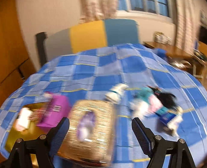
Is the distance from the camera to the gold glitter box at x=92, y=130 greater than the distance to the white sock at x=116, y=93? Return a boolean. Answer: false
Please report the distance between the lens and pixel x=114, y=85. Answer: 44.9 centimetres
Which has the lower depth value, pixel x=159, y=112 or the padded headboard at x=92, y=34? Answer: pixel x=159, y=112
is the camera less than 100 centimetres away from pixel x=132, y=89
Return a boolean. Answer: true
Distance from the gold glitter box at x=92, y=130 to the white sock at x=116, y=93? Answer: 20.4 centimetres
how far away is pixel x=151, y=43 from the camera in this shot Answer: 110.1 centimetres
